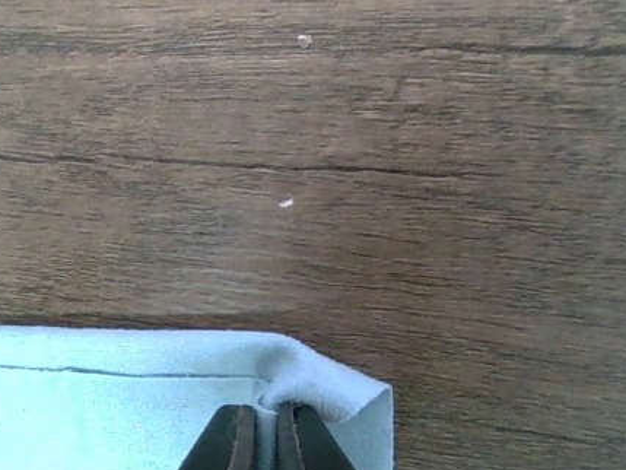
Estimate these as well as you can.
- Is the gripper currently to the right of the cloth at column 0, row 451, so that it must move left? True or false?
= true
